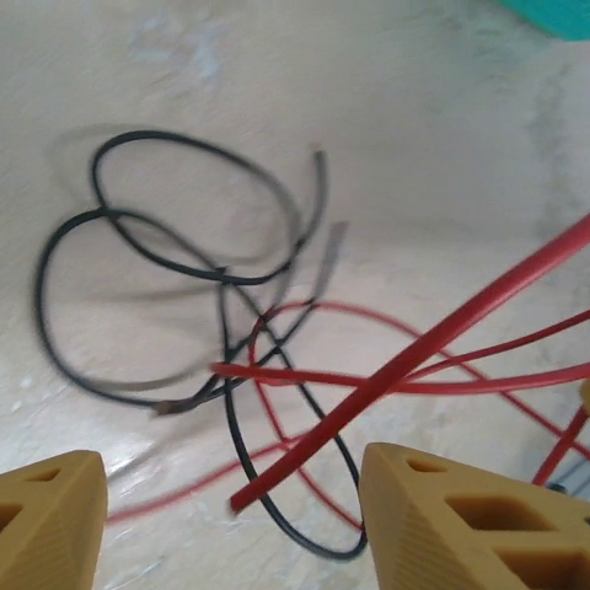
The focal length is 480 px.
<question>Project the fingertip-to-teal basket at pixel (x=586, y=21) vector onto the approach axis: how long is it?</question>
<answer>13.5 in ahead.</answer>
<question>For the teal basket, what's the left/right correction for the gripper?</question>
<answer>Close to 10.6 in to the right.</answer>
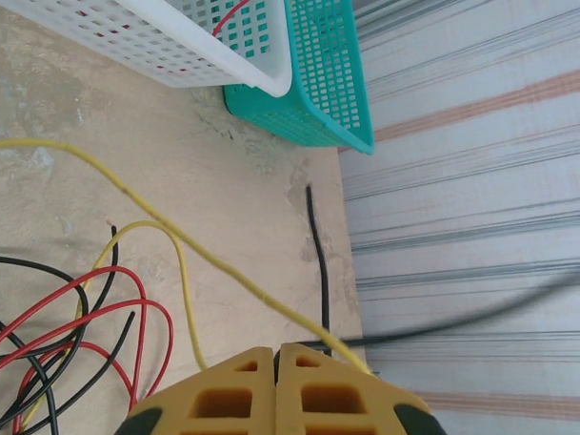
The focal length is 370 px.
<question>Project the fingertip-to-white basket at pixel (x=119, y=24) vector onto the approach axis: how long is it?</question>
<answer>7.0 in ahead.</answer>
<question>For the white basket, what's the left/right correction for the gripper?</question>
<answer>Close to 3.6 in to the left.</answer>
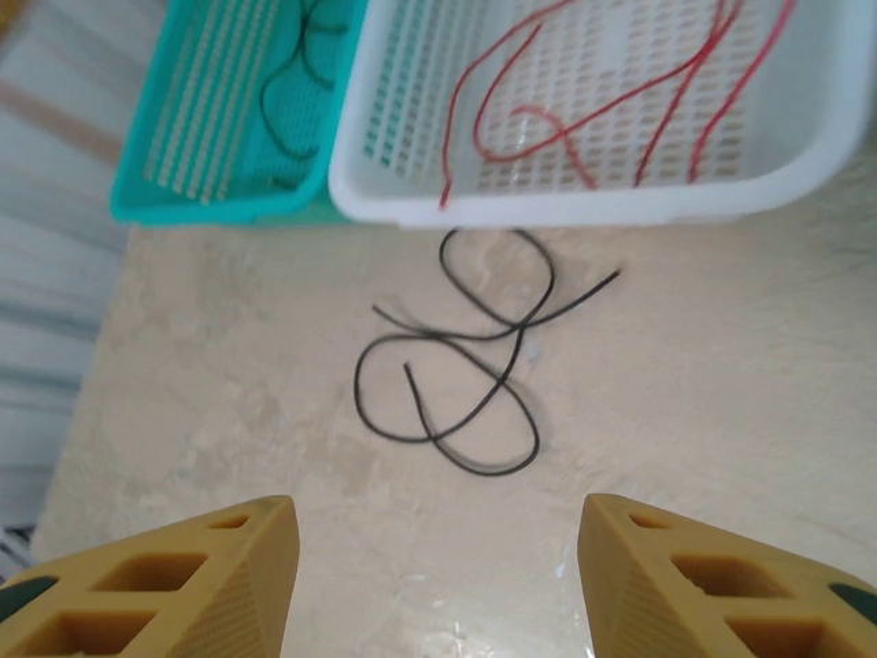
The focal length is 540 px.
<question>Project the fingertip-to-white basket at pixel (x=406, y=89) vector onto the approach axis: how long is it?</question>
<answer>13.0 in ahead.</answer>
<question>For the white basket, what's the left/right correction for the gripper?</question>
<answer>Close to 1.0 in to the left.</answer>
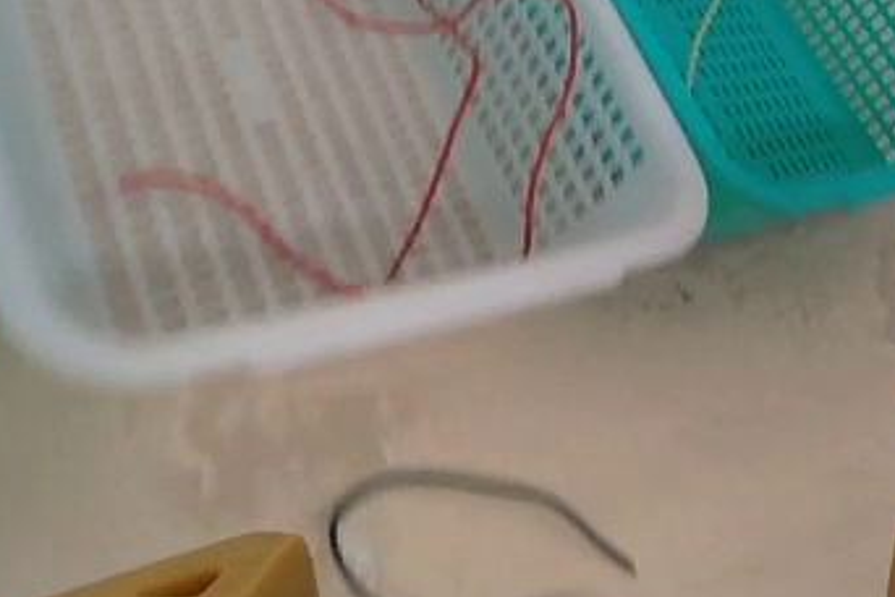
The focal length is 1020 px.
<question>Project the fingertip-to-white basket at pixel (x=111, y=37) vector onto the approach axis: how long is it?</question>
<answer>14.6 in ahead.</answer>
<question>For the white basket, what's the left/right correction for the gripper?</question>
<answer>Close to 8.5 in to the left.</answer>
